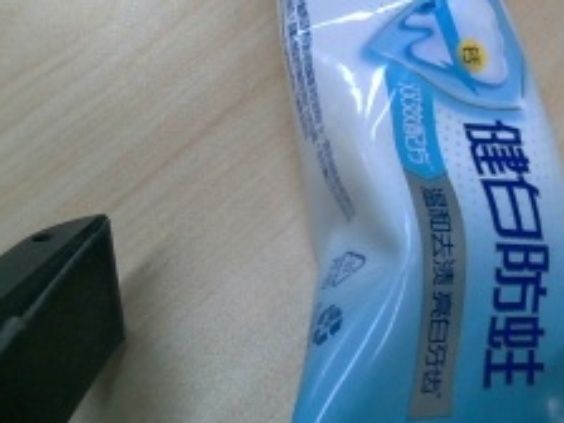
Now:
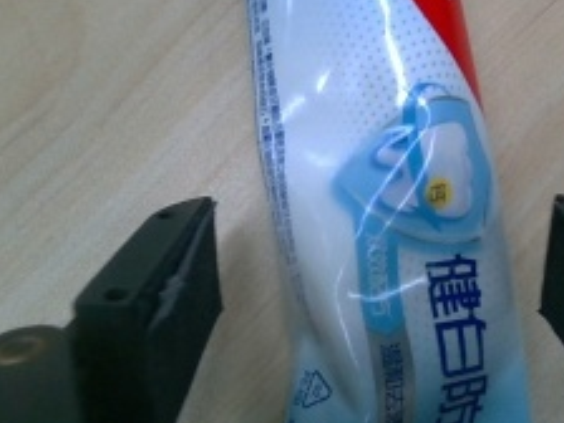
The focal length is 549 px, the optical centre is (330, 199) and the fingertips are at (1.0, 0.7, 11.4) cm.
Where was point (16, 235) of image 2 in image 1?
[26, 161]
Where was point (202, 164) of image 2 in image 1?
[227, 94]
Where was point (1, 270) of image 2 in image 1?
[5, 193]
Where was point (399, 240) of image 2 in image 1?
[434, 93]
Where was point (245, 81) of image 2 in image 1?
[270, 27]
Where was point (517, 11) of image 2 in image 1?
out of view
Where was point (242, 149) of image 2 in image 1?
[268, 81]
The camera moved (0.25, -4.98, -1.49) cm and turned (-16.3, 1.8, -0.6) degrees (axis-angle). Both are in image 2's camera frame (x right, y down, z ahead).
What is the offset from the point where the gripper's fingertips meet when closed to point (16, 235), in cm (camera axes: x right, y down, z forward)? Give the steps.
Match in image 1: (26, 161)
Lens distortion: small
With the camera's turn undone = (26, 161) rotated by (16.3, -1.8, 0.6) degrees = (-17, -10)
Disparity in y = -10 - 235 = -245 px
Pixels from centre = -10 - 199 = -209 px
Depth = (focal length · move down - pixels from centre · move ahead) / disparity = (549 · (-4.98) - (-209) · (-1.49)) / (-245) = (-2734.02 - 311.41) / (-245) = -3045.43 / (-245) = 12.4 cm
Right of the camera = (x - centre x) · depth / focal length = (16 - 330) · 12.4 / 549 = -7.1 cm
Down from the camera = (y - centre y) · depth / focal length = (235 - 199) · 12.4 / 549 = 0.8 cm
From the fingertips = (right, down, depth) - fingertips = (-7.1, 0.8, 12.4) - (1.0, 0.7, 11.4) = (-8.1, 0.1, 1.0) cm
Would the fingertips close on that exact spot? no
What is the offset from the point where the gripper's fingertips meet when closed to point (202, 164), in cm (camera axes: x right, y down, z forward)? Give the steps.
Match in image 1: (227, 94)
Lens distortion: small
With the camera's turn undone = (227, 94) rotated by (16.3, -1.8, 0.6) degrees = (199, -85)
Disparity in y = -85 - 164 = -249 px
Pixels from centre = -85 - 199 = -284 px
Depth = (focal length · move down - pixels from centre · move ahead) / disparity = (549 · (-4.98) - (-284) · (-1.49)) / (-249) = (-2734.02 - 423.16) / (-249) = -3157.18 / (-249) = 12.7 cm
Right of the camera = (x - centre x) · depth / focal length = (202 - 330) · 12.7 / 549 = -3.0 cm
Down from the camera = (y - centre y) · depth / focal length = (164 - 199) · 12.7 / 549 = -0.8 cm
From the fingertips = (right, down, depth) - fingertips = (-3.0, -0.8, 12.7) - (1.0, 0.7, 11.4) = (-4.0, -1.5, 1.3) cm
Would the fingertips close on that exact spot? no
